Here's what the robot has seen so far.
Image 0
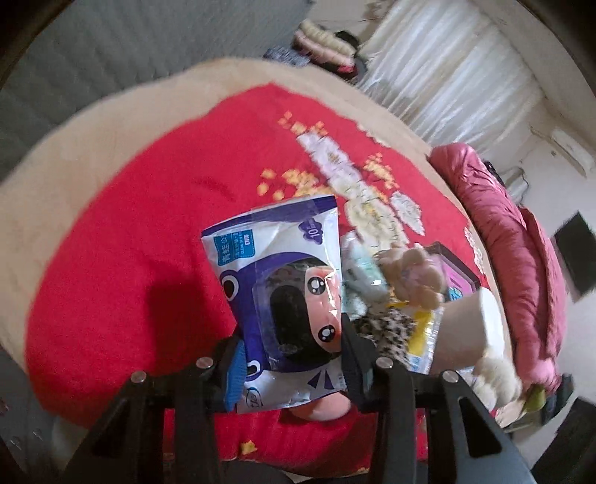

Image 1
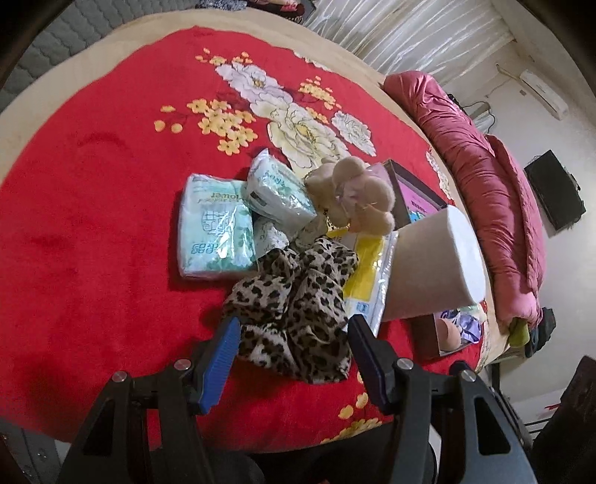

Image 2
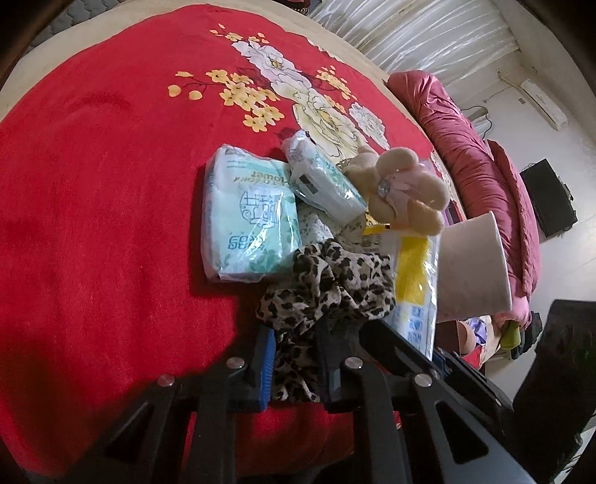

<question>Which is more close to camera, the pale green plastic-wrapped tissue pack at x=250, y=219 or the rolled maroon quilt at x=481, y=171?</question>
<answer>The pale green plastic-wrapped tissue pack, by the look of it.</answer>
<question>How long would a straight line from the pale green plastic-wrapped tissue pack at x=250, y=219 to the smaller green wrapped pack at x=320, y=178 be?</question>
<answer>~1.9 in</answer>
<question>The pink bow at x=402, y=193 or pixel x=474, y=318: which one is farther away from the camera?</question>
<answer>Pixel x=474, y=318 is the more distant one.</answer>
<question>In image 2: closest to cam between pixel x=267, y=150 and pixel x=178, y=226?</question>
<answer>Pixel x=178, y=226, by the look of it.</answer>
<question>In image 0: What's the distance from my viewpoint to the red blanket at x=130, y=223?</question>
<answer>Roughly 6.3 in.</answer>
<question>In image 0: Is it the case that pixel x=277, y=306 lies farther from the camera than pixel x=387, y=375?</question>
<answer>yes</answer>
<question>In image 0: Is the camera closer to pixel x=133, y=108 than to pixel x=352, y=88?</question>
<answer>yes</answer>
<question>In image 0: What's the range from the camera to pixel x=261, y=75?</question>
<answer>21.9 in from the camera.</answer>
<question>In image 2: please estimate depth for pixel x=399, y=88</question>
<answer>It's roughly 32.0 in from the lens.</answer>
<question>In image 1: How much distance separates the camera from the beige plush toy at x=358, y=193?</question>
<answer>About 6.5 in.</answer>
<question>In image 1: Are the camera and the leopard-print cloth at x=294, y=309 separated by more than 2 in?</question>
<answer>yes</answer>
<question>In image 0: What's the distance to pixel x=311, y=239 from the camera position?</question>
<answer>Looks like 4.3 in.</answer>
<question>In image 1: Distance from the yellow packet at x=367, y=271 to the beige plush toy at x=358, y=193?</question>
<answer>Roughly 2.4 in in a straight line.</answer>
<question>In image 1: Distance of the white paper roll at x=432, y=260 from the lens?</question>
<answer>5.7 in.</answer>
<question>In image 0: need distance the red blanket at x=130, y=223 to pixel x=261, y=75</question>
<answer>That's roughly 27.3 in.</answer>
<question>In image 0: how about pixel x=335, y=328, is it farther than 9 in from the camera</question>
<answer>no</answer>
